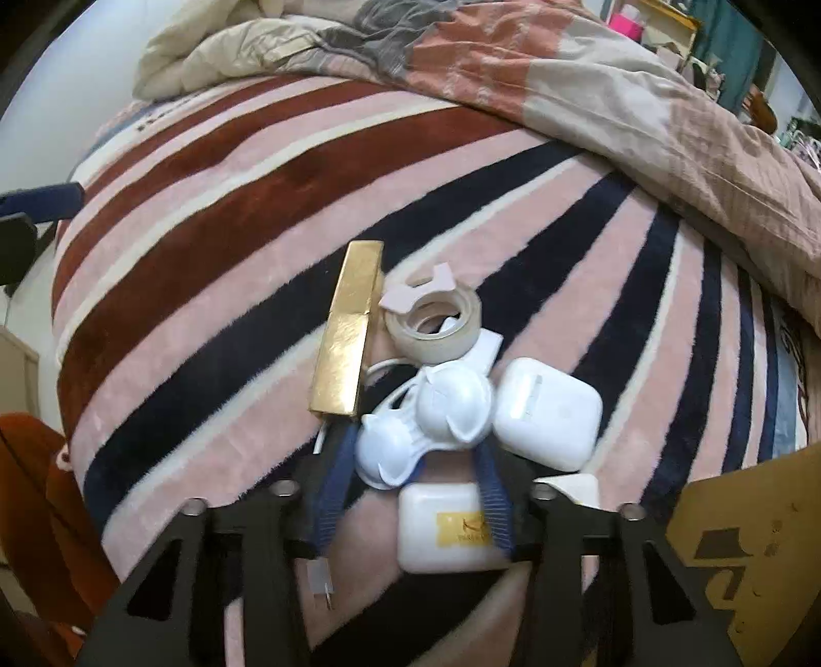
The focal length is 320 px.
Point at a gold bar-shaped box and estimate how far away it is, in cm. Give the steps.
Position in the image: (354, 307)
Edge pixels: (327, 323), (372, 333)
Size in pixels = sqrt((372 - 327)**2 + (333 - 323)**2) = 46 px
True size ~ 1.9 cm
Depth = focal length * true size / size in pixels = 320 * 1.9 / 46 = 13.2 cm
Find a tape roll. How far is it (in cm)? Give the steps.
Position in the image: (451, 344)
Edge pixels: (395, 345), (480, 311)
Size in pixels = sqrt((480 - 395)**2 + (345 - 311)**2) = 92 px
True size ~ 3.9 cm
Depth = focal length * true size / size in pixels = 320 * 3.9 / 92 = 13.6 cm
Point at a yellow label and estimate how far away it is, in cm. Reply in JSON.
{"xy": [460, 529], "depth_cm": 9.7}
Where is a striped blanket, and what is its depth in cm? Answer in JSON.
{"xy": [200, 258], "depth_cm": 15.3}
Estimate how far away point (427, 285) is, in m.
0.139
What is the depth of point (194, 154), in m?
0.208
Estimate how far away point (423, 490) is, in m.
0.105
